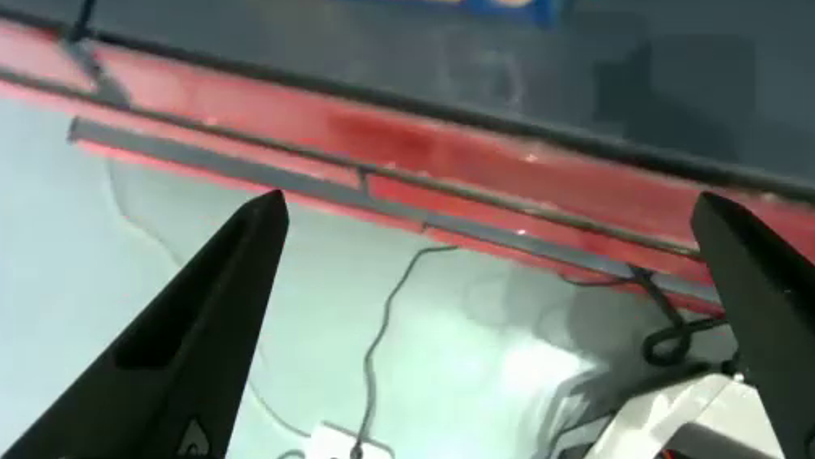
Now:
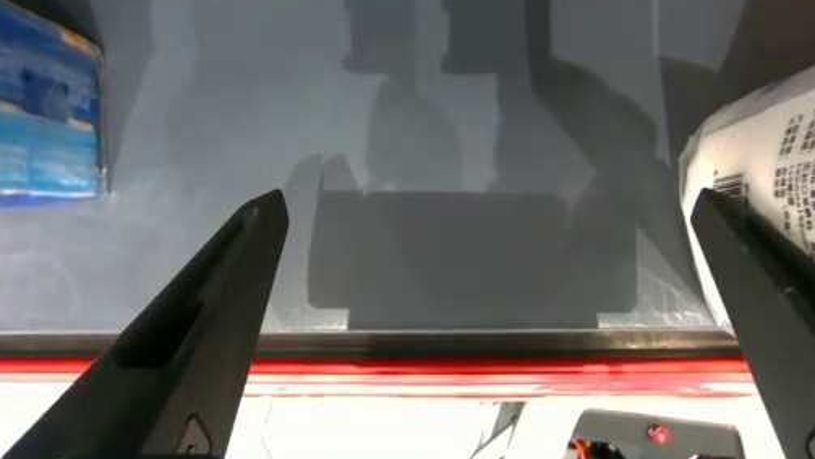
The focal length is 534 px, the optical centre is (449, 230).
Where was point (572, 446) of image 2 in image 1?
[661, 456]
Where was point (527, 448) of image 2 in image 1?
[621, 449]
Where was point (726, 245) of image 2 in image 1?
on the gripper
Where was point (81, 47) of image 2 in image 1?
out of view
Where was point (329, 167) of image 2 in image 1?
[737, 42]
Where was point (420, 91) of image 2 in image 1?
out of view
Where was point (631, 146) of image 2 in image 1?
out of view
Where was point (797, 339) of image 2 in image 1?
on the gripper
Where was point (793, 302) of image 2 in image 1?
on the gripper
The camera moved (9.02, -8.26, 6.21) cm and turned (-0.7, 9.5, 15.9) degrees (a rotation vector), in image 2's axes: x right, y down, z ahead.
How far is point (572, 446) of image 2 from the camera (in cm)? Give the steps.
Same point in image 1: (661, 456)
Lens distortion: small
With the camera's turn undone = (661, 456) rotated by (0.7, -9.5, -15.9) degrees = (613, 385)
Shift in y = 385 - 446 = -61 px
Pixels from centre = 385 - 230 = 155 px
Depth = (focal length × move down - pixels from centre × move ahead) / shift = (534 × (-8.26) - 155 × 6.21) / (-61) = (-4410.84 - 962.55) / (-61) = -5373.39 / (-61) = 88.1 cm
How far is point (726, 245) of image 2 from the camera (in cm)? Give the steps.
Same point in image 1: it moves with the camera, so can't triangulate
Depth by eye ≈ 10.9 cm
